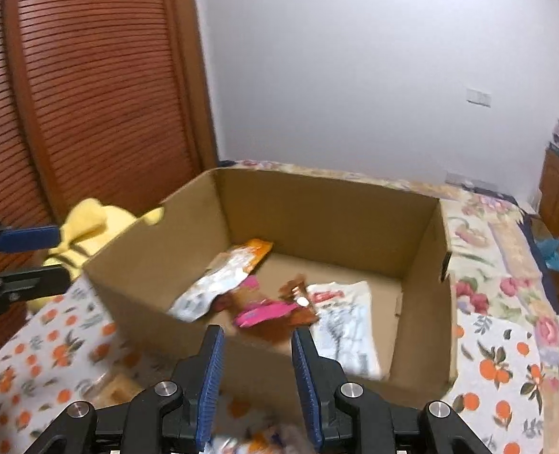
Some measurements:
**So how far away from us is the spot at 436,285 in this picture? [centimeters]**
22.0 cm

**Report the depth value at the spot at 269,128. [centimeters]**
218.6 cm

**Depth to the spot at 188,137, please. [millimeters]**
1245 mm

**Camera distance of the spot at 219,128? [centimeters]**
233.3 cm

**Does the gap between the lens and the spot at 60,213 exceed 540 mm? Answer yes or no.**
yes

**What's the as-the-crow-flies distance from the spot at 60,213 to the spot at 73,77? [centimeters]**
43.7 cm

